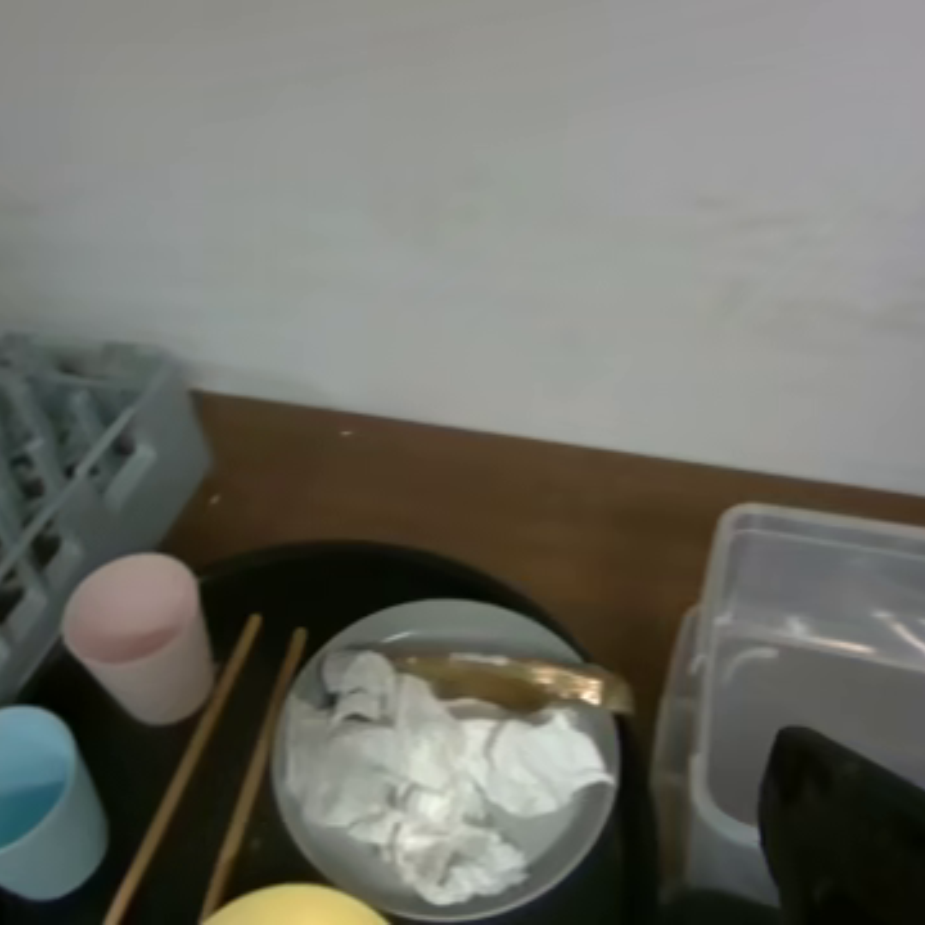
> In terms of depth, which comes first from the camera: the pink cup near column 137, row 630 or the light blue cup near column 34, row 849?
The light blue cup.
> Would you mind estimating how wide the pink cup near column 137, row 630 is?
7.2 cm.
